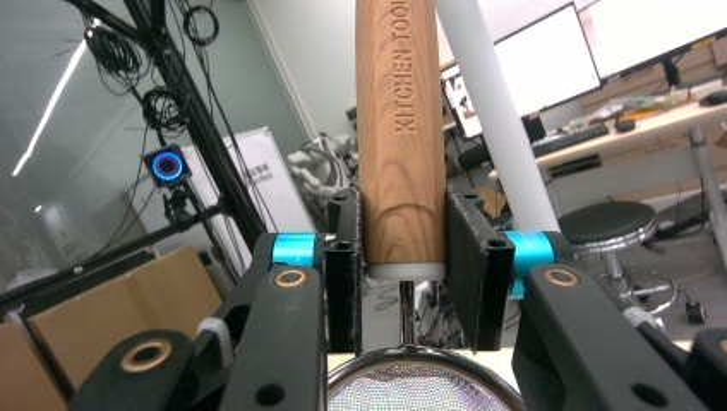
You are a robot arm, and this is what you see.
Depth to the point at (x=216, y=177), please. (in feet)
5.0

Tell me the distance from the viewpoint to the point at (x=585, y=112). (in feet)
6.7

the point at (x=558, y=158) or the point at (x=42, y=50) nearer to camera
point at (x=558, y=158)

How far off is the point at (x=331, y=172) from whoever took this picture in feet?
10.0

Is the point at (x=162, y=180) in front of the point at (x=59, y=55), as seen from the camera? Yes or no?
Yes.

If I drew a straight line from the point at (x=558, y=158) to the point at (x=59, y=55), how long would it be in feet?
10.0

